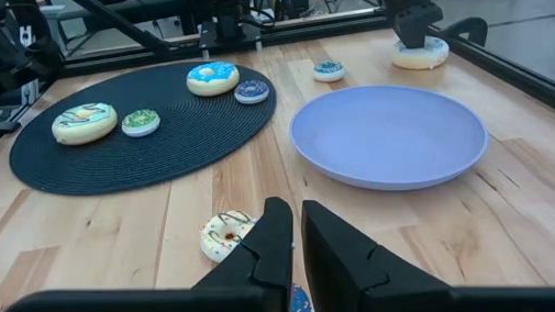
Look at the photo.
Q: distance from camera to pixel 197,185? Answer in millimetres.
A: 367 millimetres
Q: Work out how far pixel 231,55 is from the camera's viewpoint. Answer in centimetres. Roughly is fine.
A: 69 centimetres
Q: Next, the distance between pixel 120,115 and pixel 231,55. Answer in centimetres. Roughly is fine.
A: 27 centimetres
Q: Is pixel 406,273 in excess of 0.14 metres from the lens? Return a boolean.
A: false
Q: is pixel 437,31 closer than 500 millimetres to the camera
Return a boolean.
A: false
